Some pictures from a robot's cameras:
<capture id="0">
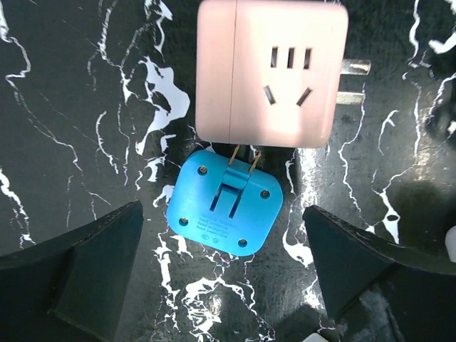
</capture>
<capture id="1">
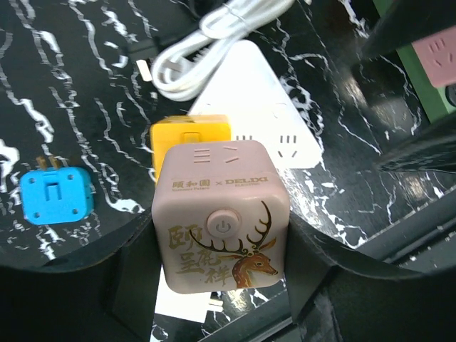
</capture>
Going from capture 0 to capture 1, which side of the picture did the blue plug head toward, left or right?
Left.
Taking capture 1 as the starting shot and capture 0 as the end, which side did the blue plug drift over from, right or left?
Left.
